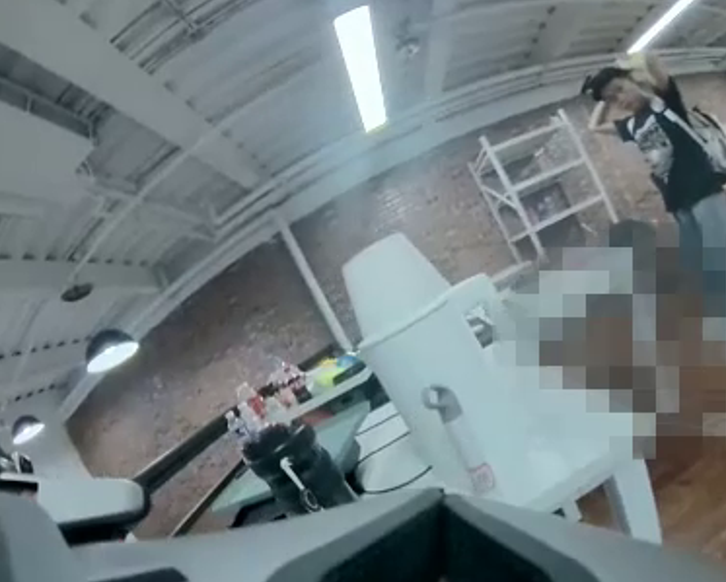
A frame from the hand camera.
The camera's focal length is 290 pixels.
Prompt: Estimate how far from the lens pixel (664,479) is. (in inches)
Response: Approximately 21 in

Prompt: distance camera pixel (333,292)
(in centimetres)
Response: Approximately 327 cm

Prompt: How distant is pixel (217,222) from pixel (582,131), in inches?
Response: Approximately 172 in

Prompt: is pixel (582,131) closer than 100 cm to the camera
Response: No

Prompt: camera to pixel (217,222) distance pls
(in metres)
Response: Approximately 3.02 m

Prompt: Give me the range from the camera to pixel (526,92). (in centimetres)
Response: Approximately 298 cm

